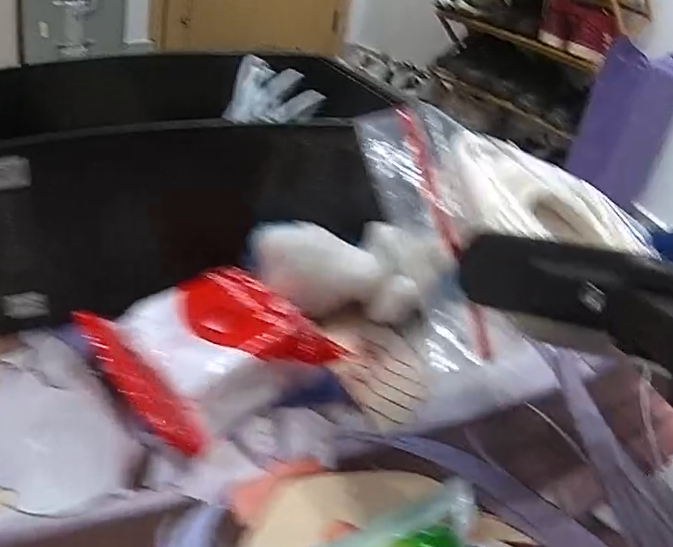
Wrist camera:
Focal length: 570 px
Prompt: Which has the larger depth value, the spot at pixel (418, 489) or the spot at pixel (376, 55)?
Response: It would be the spot at pixel (376, 55).

Prompt: What's the camera depth reading for the spot at pixel (549, 319)?
Response: It's roughly 12.8 cm from the lens.

Prompt: Tell me by how much the spot at pixel (597, 3) is farther from the camera than the spot at pixel (289, 162).
Response: Around 114.1 cm deeper.

Prompt: Estimate, in the real 3D scene, the distance from the spot at pixel (376, 55) to the spot at pixel (549, 319).
Response: I'd say 257.2 cm.

Prompt: Under 6.9 cm from the camera, the spot at pixel (334, 466)?
Response: No

Prompt: Roughly how far is the spot at pixel (289, 162) from the spot at pixel (334, 466) in the actual scene?
Response: Approximately 10.4 cm.

